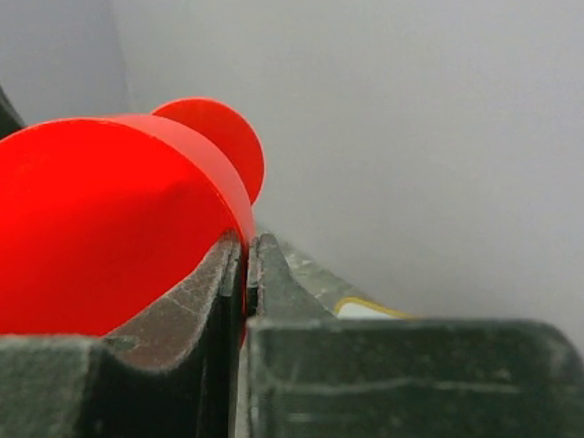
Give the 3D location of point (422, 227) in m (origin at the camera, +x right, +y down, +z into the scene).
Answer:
(0.169, 0.010, 0.723)

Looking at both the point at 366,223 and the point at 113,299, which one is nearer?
the point at 113,299

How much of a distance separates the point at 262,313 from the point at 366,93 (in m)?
0.61

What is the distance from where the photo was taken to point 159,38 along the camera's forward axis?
0.91 m

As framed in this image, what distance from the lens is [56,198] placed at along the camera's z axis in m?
0.15

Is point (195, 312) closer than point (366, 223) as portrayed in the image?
Yes

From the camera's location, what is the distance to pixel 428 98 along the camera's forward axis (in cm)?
61.1

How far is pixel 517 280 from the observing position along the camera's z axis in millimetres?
660

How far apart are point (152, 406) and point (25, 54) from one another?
3.214ft

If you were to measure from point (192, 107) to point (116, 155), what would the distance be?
142mm

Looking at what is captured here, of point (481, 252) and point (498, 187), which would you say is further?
point (481, 252)

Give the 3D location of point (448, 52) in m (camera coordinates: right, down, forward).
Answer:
(0.163, -0.175, 0.564)

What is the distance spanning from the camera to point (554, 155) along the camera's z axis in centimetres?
54.3

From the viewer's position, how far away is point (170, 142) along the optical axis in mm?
147

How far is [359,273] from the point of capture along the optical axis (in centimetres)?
86.5

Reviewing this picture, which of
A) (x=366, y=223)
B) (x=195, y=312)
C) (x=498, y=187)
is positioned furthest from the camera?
(x=366, y=223)

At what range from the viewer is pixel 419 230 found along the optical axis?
0.73m

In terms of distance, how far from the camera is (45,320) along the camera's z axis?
0.16 meters

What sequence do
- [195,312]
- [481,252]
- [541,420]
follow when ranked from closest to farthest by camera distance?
[541,420]
[195,312]
[481,252]

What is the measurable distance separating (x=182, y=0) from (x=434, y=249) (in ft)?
1.73

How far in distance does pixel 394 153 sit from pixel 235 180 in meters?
0.55

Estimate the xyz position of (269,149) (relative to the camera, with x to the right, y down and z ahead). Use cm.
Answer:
(-3.7, -11.1, 86.5)

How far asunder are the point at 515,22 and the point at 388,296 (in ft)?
1.50
